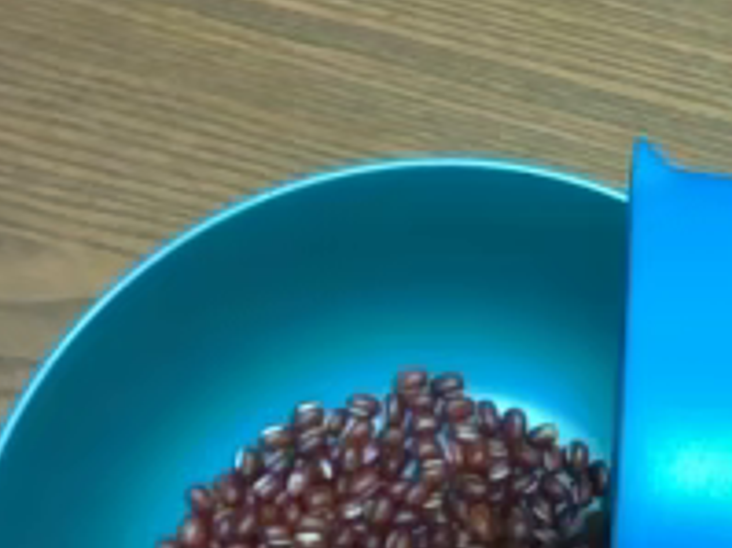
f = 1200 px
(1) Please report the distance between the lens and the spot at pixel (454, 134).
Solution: About 35.9 centimetres.
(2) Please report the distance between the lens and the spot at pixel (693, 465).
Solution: About 10.0 centimetres.
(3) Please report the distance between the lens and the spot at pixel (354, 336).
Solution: About 27.4 centimetres.
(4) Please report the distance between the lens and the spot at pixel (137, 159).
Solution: About 35.5 centimetres.
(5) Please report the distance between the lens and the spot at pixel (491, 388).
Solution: About 27.9 centimetres.
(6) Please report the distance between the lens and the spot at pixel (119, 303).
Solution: About 22.7 centimetres.
